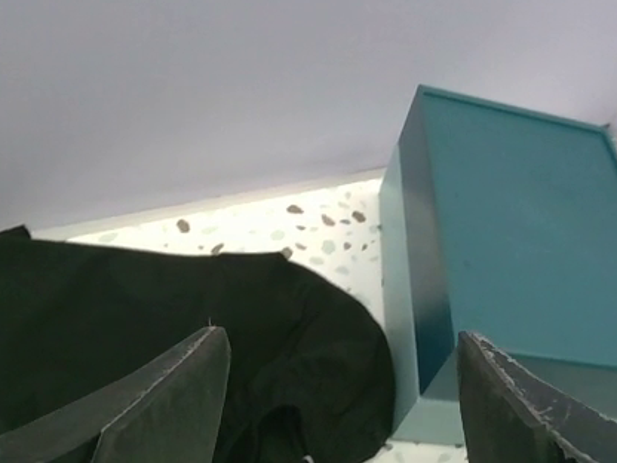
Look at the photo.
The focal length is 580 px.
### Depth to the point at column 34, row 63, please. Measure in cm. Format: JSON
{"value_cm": 49}

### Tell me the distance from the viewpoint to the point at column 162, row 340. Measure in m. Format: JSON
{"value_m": 0.49}

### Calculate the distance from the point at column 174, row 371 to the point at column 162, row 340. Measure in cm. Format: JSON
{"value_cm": 40}

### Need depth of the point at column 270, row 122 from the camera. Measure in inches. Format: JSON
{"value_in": 26}

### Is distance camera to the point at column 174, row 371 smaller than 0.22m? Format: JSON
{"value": true}

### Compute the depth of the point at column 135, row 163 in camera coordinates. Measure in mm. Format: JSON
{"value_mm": 611}

